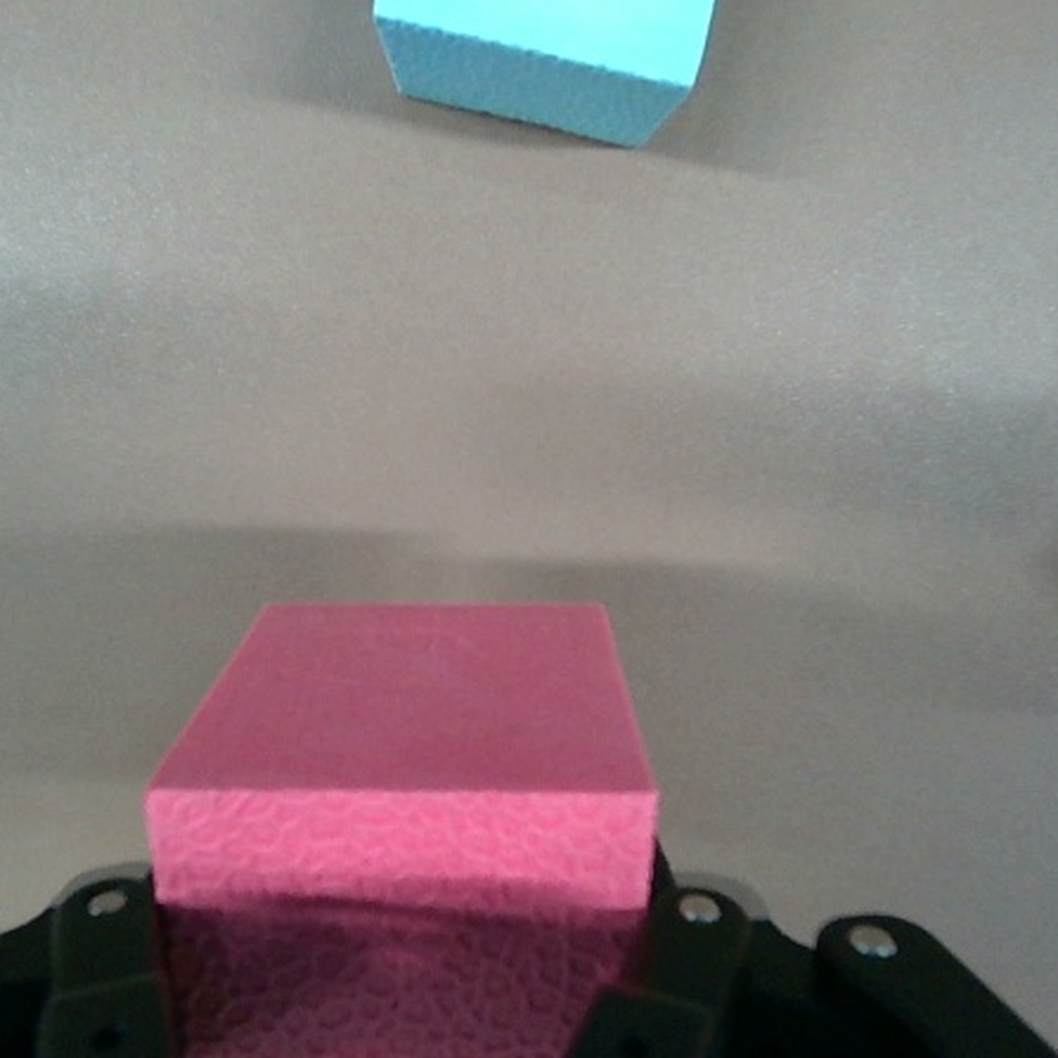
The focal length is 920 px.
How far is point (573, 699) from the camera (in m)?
0.133
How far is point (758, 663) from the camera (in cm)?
24.3
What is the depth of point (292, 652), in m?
0.146
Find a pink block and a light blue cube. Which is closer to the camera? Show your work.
Pink block: at (401, 810), depth ≈ 10.8 cm
Light blue cube: at (569, 27), depth ≈ 15.9 cm
Compare the depths: 10.8 < 15.9
Answer: pink block
